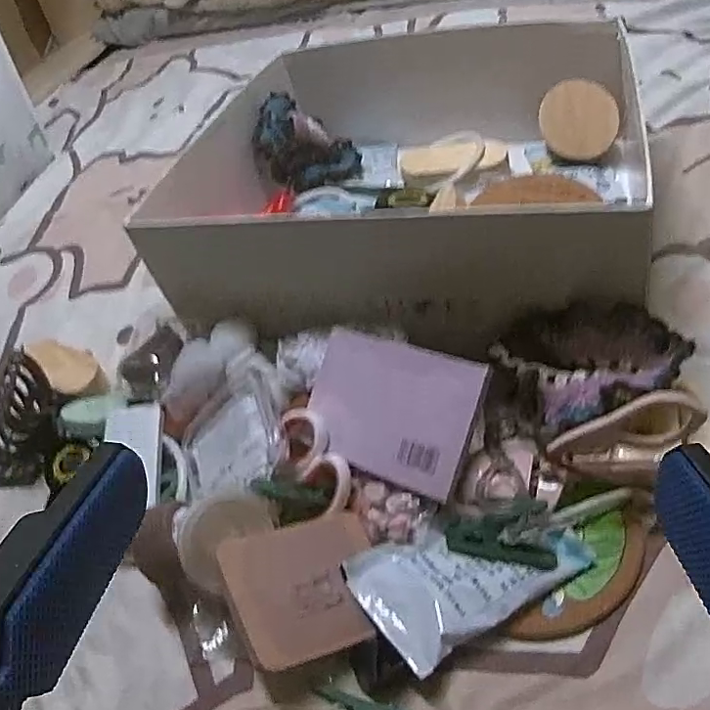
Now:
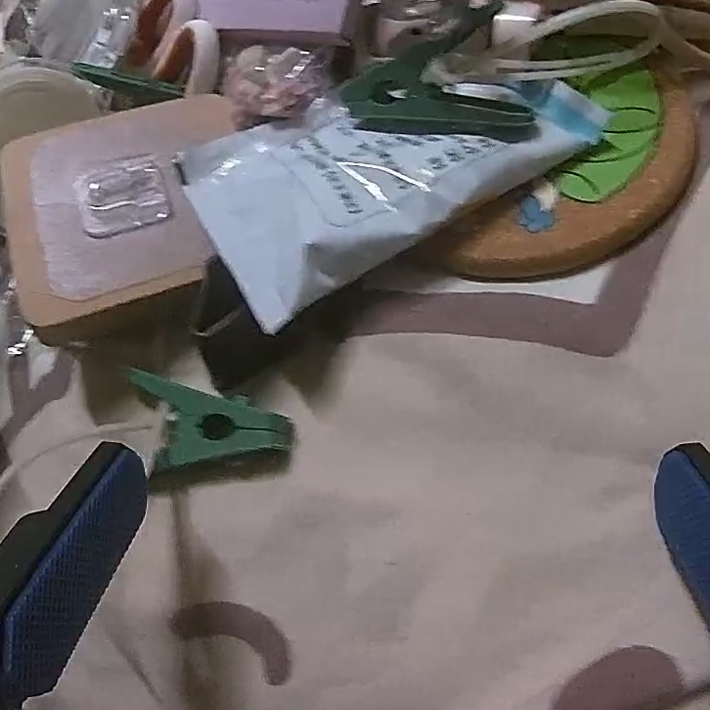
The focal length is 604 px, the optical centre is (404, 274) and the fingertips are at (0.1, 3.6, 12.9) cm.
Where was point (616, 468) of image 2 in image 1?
out of view
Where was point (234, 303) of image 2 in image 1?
[396, 660]
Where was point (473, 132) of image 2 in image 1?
[521, 564]
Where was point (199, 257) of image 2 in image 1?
[364, 630]
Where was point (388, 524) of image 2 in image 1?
out of view
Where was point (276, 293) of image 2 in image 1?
[424, 658]
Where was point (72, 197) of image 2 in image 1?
[275, 587]
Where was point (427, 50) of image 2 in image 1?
[501, 523]
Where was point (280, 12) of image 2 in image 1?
[401, 471]
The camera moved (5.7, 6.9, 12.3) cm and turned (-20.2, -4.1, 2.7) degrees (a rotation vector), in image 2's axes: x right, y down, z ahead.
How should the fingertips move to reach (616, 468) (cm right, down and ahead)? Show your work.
Match in image 1: out of view, so can't triangulate
Estimated depth ≈ 11.1 cm
Right of the camera ≈ 4.2 cm
Down from the camera ≈ 3.9 cm
From the fingertips = (right, down, depth) − fingertips = (4.2, 3.9, 11.1) − (0.1, 3.6, 12.9) = (4.1, 0.3, -1.8) cm
Between the fingers? maybe
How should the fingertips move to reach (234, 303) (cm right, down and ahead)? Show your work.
Match in image 1: (396, 660)
Lens distortion: significant, but it mostly cancels in the depth
Without the rotation = (396, 660) rotated by (20.2, 4.1, -2.7) degrees = (449, 406)
Shift in x = 449 − 234 = 215 px
Pixels from centre = 449 − 404 = 45 px
Depth = (focal length × move right − pixels from centre × move ahead) ÷ shift = (604 × 5.7 − 45 × 12.3) ÷ 215 = (3442.8 − 553.5) ÷ 215 = 2889.3 ÷ 215 = 13.4 cm
Right of the camera = (x − centre x) × depth ÷ focal length = (234 − 404) × 13.4 ÷ 604 = -3.8 cm
Down from the camera = (y − centre y) × depth ÷ focal length = (303 − 274) × 13.4 ÷ 604 = 0.6 cm
From the fingertips = (right, down, depth) − fingertips = (-3.8, 0.6, 13.4) − (0.1, 3.6, 12.9) = (-3.9, -3.0, 0.5) cm
Between the fingers? no
